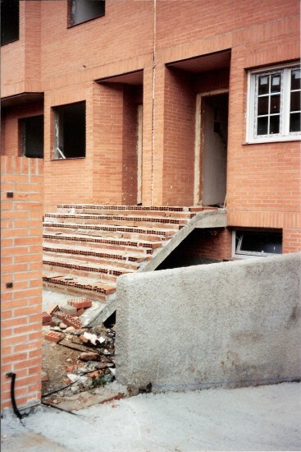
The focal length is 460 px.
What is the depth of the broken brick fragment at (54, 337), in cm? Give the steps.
Edges: (44, 334), (62, 339)
Actual span ≈ 21.5 cm
Span in pixels = sqrt((62 - 44)^2 + (339 - 334)^2) = 19 px
Depth = focal length * actual span / span in pixels = 460 * 21.5 / 19 = 520.5 cm
